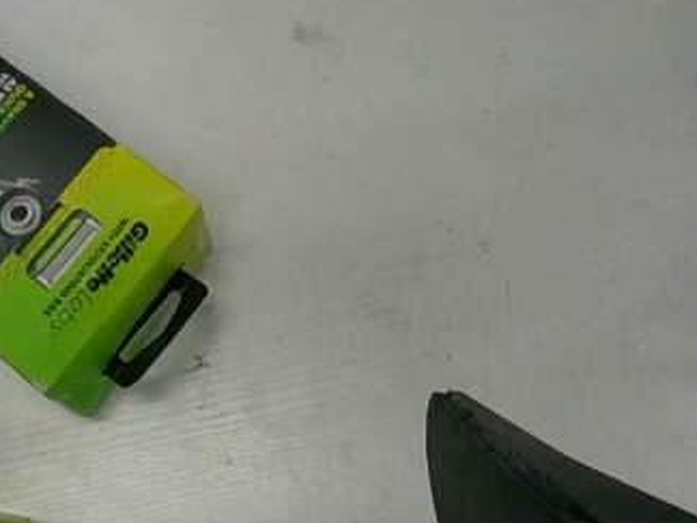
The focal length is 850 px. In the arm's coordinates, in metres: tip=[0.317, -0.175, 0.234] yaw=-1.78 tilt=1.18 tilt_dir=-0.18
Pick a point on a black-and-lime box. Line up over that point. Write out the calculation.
Black-and-lime box: at (37, 231)
Spot straight below the gripper: (254, 499)
Offset right in the image ≈ -0.085 m
Offset up in the image ≈ 0.100 m
Image right, in the arm's axes = (cos(yaw), sin(yaw)) = (cos(-1.78), sin(-1.78)) = (-0.208, -0.978)
Image up, in the arm's axes = (-sin(yaw), cos(yaw)) = (0.978, -0.208)
Move = offset right * image right + offset up * image up = -0.085 * (-0.208, -0.978) + 0.100 * (0.978, -0.208) = (0.115, 0.062) m
New position = tip + move = (0.317, -0.175) + (0.115, 0.062) = (0.432, -0.113) m
Length of the move = sqrt(0.115^2 + 0.062^2) = 0.131 m
Lined up to begin with (within 0.02 m)? 0.131 >= 0.02, so no
